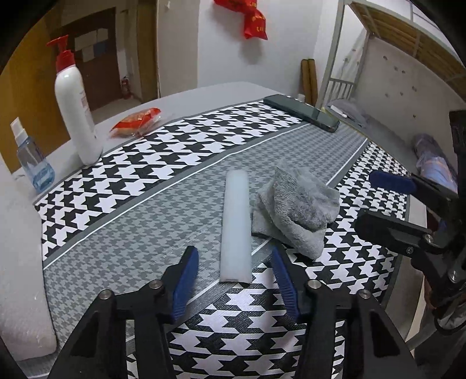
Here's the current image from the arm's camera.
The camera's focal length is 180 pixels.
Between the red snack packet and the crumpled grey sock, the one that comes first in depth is the crumpled grey sock.
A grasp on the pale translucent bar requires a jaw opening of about 2 centimetres.
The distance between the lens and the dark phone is 30 centimetres.
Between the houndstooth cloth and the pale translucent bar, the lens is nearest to the pale translucent bar.
